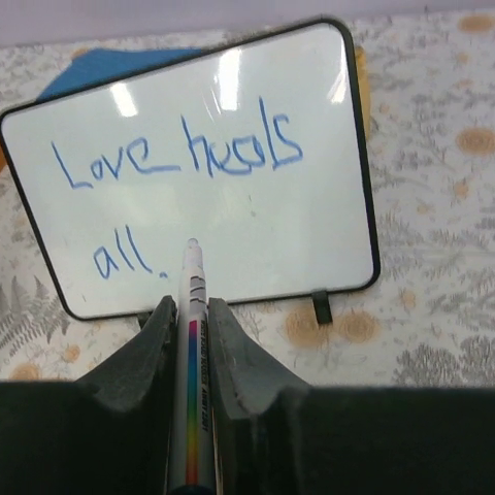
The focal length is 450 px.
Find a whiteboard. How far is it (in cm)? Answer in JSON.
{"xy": [206, 150], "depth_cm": 35.1}
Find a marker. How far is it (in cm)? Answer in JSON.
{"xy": [191, 454], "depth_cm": 8.9}
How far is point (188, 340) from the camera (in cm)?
12.5
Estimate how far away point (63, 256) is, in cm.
42.2
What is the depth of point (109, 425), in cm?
4.5
